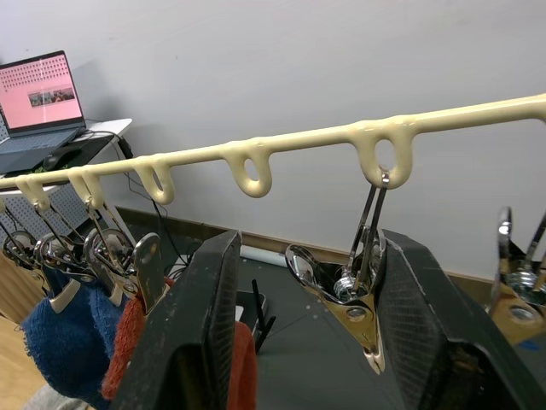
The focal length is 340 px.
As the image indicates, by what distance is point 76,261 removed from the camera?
6.46 inches

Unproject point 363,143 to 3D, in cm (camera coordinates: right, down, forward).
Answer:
(2.6, -1.7, 9.6)

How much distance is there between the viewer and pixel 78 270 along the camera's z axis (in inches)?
6.76

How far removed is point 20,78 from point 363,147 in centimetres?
131.0

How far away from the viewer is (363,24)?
0.69m

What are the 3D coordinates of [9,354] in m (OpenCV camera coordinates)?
(-0.307, 0.177, 0.383)

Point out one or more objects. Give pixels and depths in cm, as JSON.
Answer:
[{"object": "free metal clip", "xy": [354, 294], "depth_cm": 9.8}, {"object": "laptop", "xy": [43, 97], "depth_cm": 104.0}]

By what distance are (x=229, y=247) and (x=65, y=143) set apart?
1086 millimetres

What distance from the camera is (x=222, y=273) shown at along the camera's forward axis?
0.07m

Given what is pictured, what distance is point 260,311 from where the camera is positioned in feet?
3.27

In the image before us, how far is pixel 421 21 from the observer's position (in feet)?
2.13

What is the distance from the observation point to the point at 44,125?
106.5 cm

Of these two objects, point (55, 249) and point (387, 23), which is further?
point (387, 23)

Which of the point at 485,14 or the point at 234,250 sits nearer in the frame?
the point at 234,250

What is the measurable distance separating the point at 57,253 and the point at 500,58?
30.61 inches

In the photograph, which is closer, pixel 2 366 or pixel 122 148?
pixel 2 366

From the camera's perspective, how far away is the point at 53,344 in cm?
17.8

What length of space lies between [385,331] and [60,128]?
1.23 meters
